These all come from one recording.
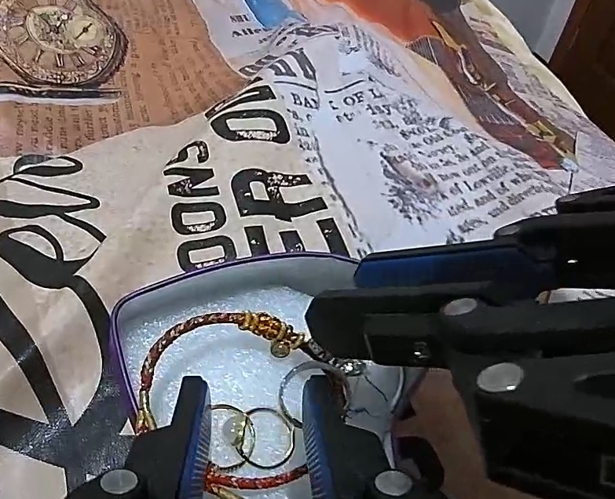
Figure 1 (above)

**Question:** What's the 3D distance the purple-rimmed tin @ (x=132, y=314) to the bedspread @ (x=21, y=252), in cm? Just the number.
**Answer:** 8

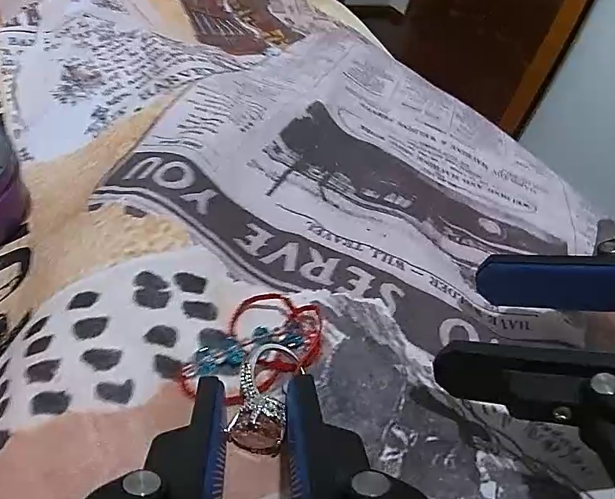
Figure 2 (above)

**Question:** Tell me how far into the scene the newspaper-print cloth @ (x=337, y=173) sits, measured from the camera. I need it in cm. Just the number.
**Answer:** 23

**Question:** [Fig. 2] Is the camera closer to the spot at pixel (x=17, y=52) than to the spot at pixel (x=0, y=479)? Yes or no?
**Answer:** No.

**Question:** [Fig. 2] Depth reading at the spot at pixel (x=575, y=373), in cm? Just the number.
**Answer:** 10

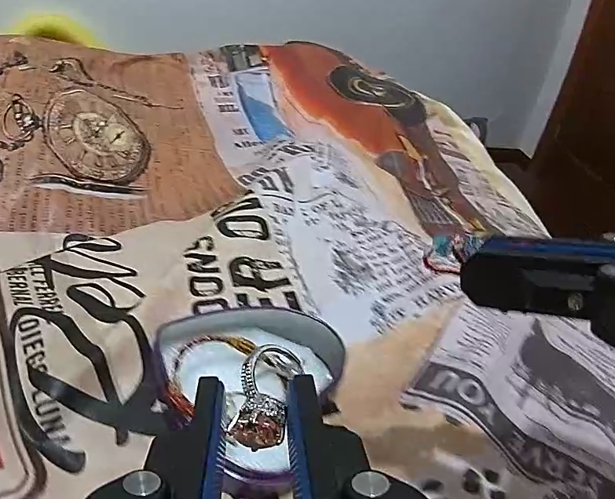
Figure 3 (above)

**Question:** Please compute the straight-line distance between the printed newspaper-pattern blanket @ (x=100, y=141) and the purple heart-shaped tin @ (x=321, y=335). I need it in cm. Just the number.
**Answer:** 36

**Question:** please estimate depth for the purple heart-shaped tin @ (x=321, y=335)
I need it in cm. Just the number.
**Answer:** 26

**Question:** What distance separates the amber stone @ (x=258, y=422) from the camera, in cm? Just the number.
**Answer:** 13

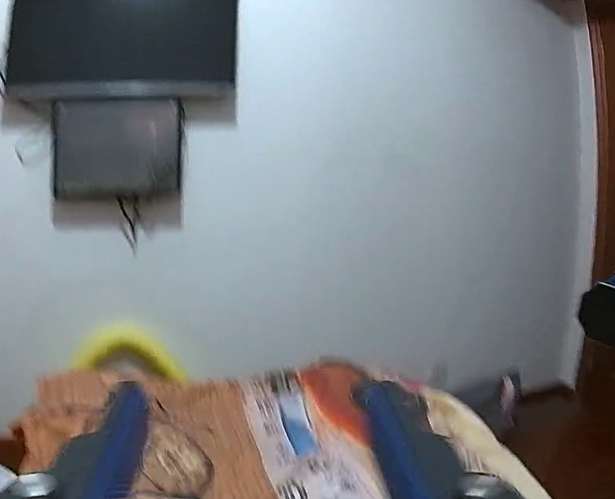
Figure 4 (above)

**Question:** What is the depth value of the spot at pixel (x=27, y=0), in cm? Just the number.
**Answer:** 117

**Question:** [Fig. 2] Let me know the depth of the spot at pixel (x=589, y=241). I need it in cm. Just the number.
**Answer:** 26

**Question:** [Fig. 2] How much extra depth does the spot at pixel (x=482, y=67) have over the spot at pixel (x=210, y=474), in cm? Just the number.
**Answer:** 175

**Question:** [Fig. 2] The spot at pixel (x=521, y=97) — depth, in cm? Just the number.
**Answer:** 117

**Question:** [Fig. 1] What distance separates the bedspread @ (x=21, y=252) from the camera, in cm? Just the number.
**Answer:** 17

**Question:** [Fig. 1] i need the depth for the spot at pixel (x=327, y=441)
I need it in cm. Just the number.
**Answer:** 9

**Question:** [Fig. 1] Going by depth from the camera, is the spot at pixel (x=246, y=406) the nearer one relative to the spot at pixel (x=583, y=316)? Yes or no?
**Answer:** No.

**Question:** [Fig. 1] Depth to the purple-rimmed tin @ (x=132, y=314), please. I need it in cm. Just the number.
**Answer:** 14

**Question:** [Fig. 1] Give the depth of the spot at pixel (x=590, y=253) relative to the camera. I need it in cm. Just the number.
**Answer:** 11

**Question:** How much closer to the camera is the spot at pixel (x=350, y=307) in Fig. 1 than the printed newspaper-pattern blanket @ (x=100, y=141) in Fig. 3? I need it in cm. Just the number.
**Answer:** 37

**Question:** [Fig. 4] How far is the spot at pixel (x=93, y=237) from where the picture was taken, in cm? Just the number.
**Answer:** 140

